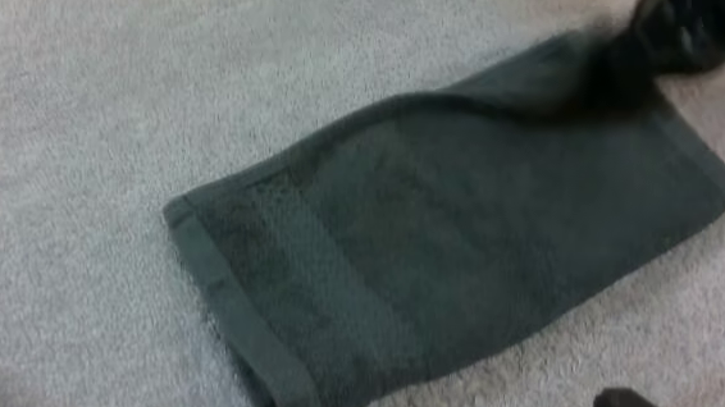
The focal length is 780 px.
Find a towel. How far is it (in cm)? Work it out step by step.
Location: (419, 236)
Edges: (400, 97), (516, 342)
Size in pixels = sqrt((516 - 400)^2 + (342 - 97)^2) = 271 px
Actual size ≈ 14.9 cm
Distance = focal length * actual size / size in pixels = 780 * 14.9 / 271 = 42.9 cm
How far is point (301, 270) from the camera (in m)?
0.380
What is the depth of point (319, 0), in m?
0.470
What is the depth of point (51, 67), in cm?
41.1
